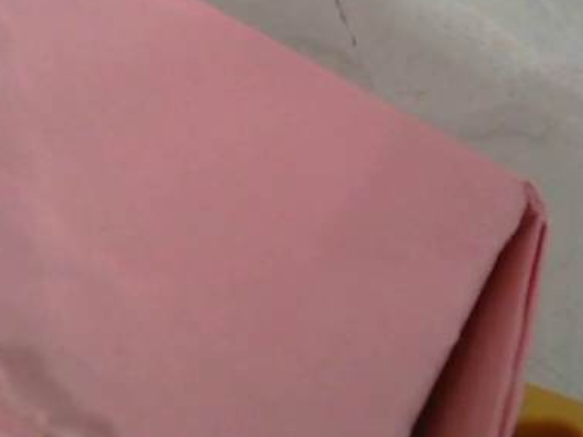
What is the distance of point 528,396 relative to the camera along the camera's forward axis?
2.97 inches

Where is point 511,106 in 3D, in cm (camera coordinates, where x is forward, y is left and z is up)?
(16.3, -6.2, 3.2)

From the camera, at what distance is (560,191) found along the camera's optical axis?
15.6cm

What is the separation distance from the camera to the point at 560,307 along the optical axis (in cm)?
14.8

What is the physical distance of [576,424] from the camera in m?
0.068

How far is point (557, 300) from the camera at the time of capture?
148 mm

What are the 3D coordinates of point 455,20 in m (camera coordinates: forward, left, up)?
(0.170, -0.048, 0.059)

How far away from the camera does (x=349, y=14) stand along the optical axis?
0.171m

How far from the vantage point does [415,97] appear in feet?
0.537

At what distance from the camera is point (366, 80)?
0.543 feet

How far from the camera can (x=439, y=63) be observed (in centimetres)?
16.6

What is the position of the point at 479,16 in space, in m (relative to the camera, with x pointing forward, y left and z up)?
(0.170, -0.056, 0.060)
